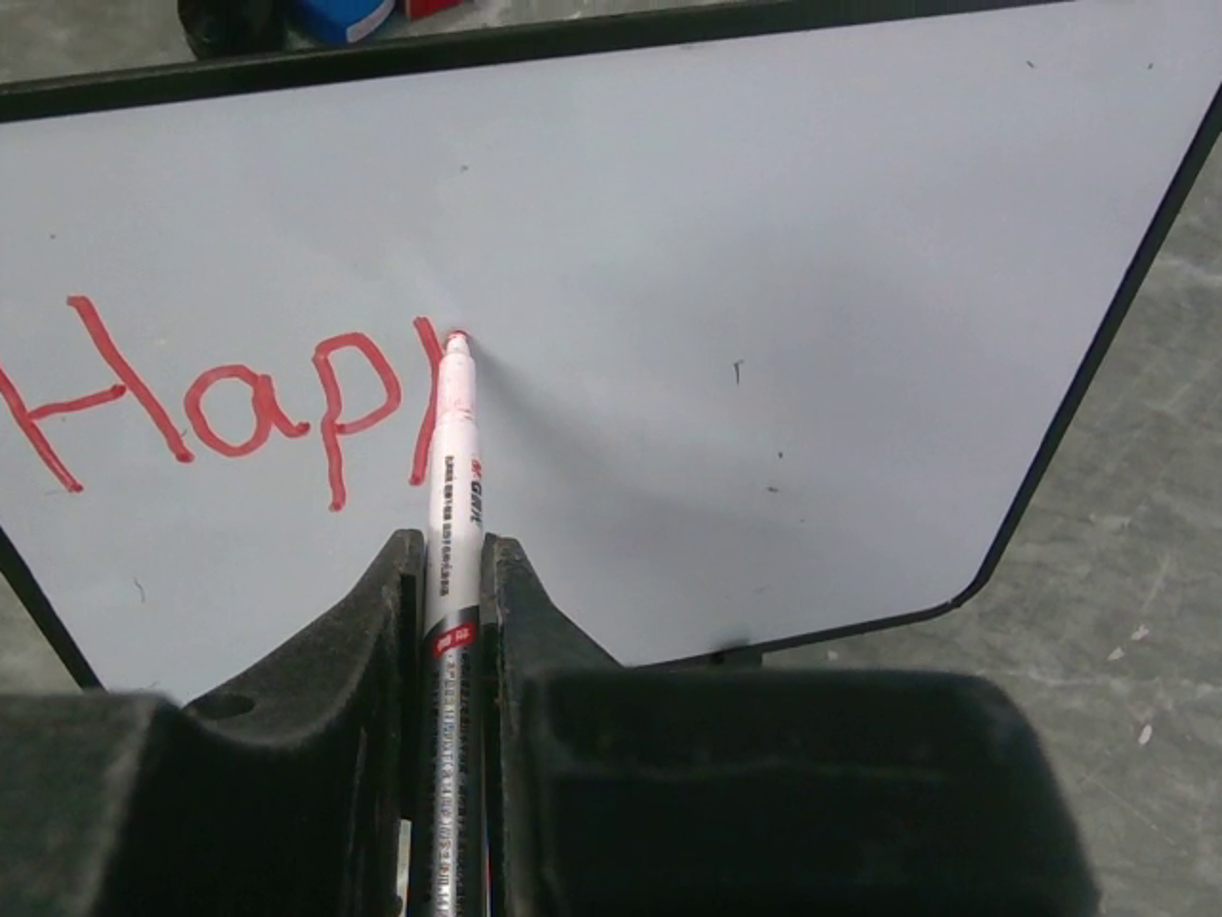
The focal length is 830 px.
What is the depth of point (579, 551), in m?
0.245
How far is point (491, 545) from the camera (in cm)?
14.2
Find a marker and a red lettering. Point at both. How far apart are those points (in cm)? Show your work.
Marker: pixel (447, 854), depth ≈ 9.7 cm
Red lettering: pixel (262, 392), depth ≈ 19.3 cm
Offset across the image ≈ 7.8 cm
Depth offset = 19.3 - 9.7 = 9.6 cm
Total distance = √(offset across the image² + depth offset²) = √(7.8² + 9.6²) = 12.4 cm
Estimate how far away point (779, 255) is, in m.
0.192
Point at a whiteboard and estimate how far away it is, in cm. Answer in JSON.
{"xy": [774, 243], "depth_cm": 19.0}
